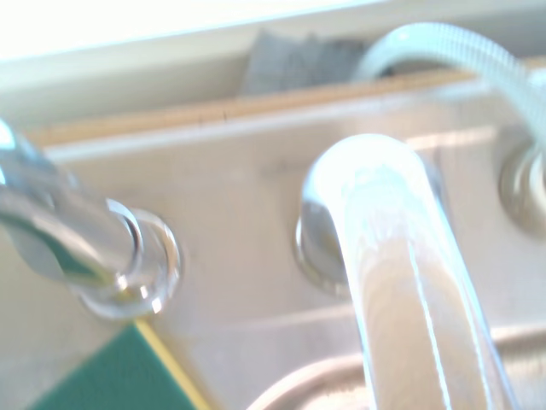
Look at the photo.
How far is point (56,93) from me, looking through this camera?
A: 21.1 cm B: 39.4 cm C: 11.3 cm D: 73.7 cm
Answer: B
If I drew a straight line from point (453,145) to point (237,74), how long would it be?
A: 19.8 cm B: 40.1 cm
Answer: A
Calculate the distance from point (2,45) to point (35,354).
A: 11.5 cm B: 5.6 cm C: 23.4 cm D: 48.0 cm
Answer: C
So how far away from us is point (237,74) in this picture?
A: 40.3 cm B: 23.0 cm C: 70.8 cm
Answer: A
Now find how far point (291,293) is from point (56,93).
A: 7.2 cm B: 11.1 cm C: 26.4 cm D: 17.2 cm
Answer: C
Quick sanity check: point (35,354) more than 10 cm out from the camera?
A: Yes B: No
Answer: A
Okay, point (2,45) versus point (453,145): which one's closer to the camera?
A: point (2,45) B: point (453,145)
Answer: B
depth of point (438,120)
A: 107.5 cm B: 13.5 cm C: 26.9 cm D: 53.8 cm
Answer: C
